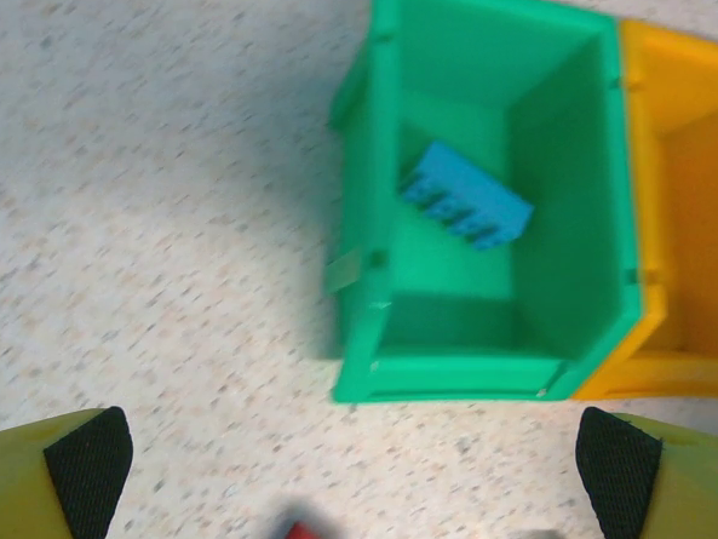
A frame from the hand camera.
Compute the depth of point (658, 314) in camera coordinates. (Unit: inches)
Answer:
Close to 7.8 in.
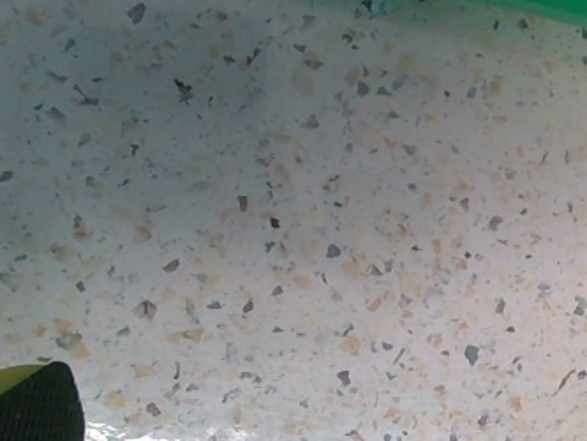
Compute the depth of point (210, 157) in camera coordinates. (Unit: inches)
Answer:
Close to 5.1 in.
